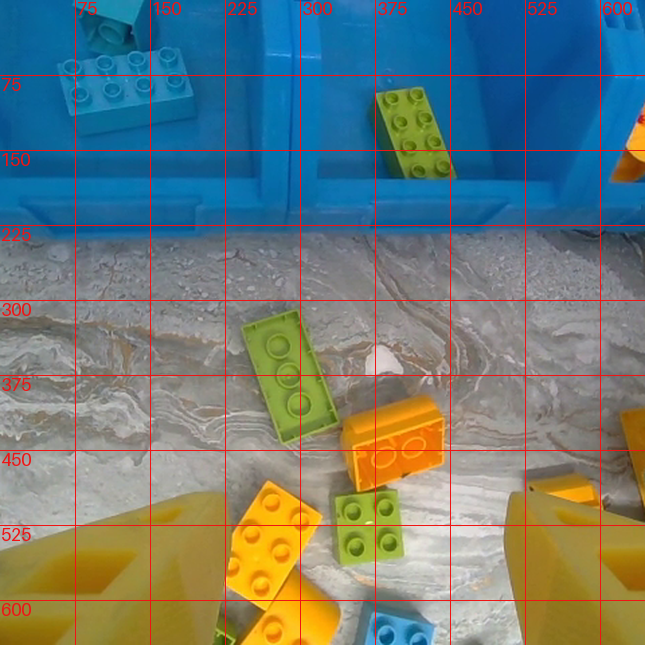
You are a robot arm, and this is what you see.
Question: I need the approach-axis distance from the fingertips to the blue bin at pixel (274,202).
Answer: 0.172 m

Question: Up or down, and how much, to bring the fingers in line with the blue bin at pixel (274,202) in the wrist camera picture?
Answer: Up by 0.018 m

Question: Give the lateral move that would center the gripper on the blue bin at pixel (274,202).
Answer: Left by 0.042 m

